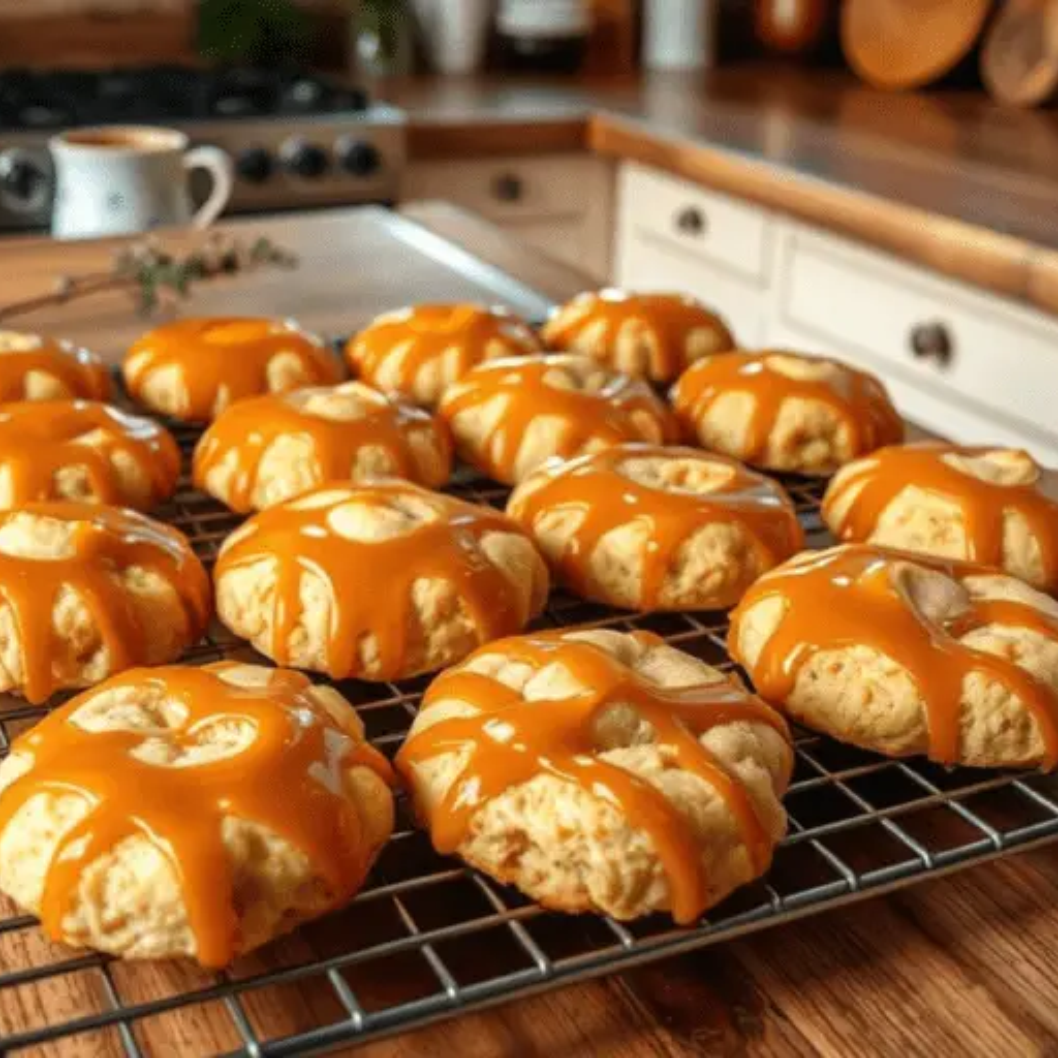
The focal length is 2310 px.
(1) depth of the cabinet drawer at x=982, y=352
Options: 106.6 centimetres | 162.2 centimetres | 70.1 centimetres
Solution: 162.2 centimetres
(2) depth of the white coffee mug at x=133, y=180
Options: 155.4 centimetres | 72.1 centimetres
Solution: 155.4 centimetres
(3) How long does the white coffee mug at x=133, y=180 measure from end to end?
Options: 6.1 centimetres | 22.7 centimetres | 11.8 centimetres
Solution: 11.8 centimetres
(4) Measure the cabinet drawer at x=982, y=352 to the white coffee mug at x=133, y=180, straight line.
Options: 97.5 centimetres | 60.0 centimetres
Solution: 60.0 centimetres
